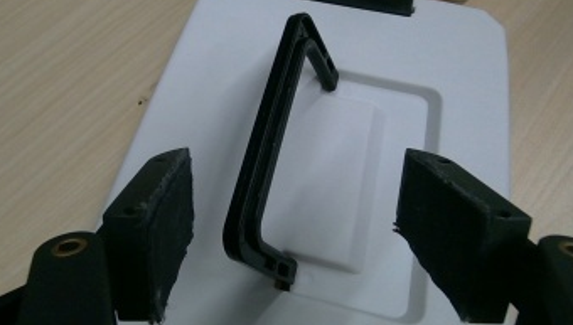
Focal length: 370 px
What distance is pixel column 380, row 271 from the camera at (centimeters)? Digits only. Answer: 15.7
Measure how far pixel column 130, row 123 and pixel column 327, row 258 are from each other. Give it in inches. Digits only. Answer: 5.3
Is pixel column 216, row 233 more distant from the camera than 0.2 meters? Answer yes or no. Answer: No
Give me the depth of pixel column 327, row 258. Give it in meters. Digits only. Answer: 0.157
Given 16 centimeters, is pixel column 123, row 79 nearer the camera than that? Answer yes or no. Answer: No
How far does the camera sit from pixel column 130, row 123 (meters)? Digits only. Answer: 0.207
